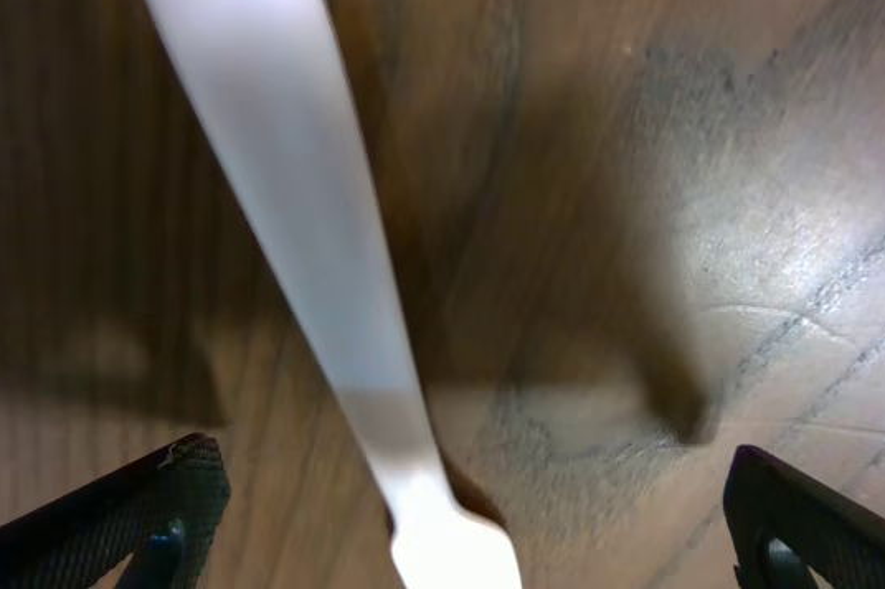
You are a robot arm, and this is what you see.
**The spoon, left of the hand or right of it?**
Left.

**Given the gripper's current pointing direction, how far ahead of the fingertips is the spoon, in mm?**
8 millimetres.

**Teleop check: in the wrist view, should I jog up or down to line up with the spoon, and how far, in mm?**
Up: 71 millimetres.

